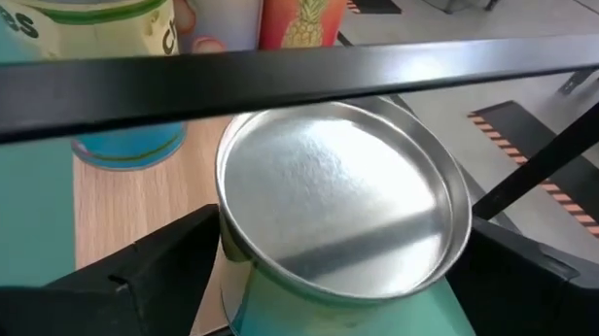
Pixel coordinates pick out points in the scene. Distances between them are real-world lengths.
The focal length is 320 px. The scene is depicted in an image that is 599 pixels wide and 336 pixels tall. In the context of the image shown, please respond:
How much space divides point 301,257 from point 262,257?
0.44 inches

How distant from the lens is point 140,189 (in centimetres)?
17.4

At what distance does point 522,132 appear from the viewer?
1.702 metres

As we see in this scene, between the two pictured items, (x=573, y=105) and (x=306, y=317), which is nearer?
(x=306, y=317)

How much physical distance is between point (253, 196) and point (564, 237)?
1682 millimetres

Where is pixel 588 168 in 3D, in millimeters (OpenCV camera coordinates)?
(1501, 3, 1607)

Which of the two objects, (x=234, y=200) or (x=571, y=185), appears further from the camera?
(x=571, y=185)

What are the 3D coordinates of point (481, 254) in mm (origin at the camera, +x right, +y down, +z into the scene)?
(47, 22, 80)

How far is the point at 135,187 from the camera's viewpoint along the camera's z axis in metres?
0.174

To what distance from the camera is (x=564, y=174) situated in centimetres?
154.7

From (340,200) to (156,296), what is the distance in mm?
51

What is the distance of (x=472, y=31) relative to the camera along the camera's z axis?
7.755ft

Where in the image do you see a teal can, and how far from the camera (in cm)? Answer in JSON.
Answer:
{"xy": [339, 213], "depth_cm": 8.7}

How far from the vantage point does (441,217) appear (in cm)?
9.6

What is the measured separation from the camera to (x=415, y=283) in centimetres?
7.9

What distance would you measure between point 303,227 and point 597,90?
9.654 ft

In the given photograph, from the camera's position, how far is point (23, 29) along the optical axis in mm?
123

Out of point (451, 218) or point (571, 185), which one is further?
point (571, 185)

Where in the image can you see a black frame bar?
[304,77]
